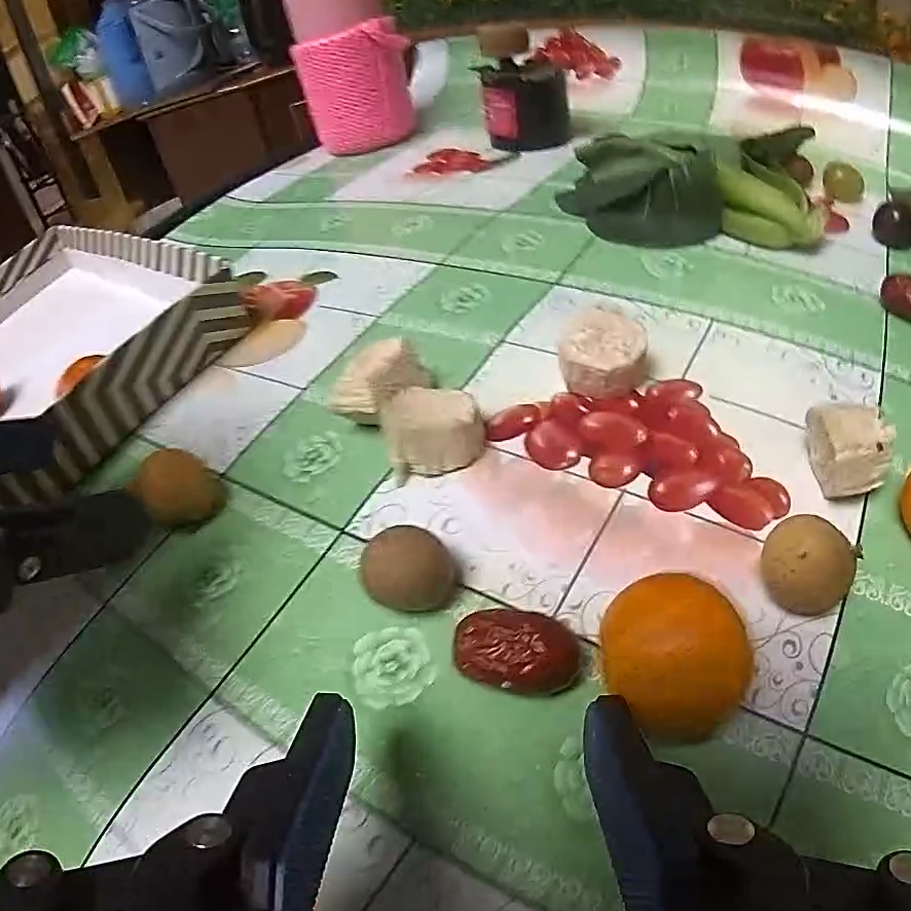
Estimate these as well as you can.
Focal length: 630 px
Prompt: Keeping the camera still, which direction would the large orange @ (676, 655) have to move to be centred left-to-right in the image? Answer left or right.
Response: left

Prompt: Is the red date narrow enough for a 4.4 centimetres grip?
Response: yes

Prompt: in this photo, which way does the red date have to slide to end up at the large orange @ (676, 655): right or left?
Response: right

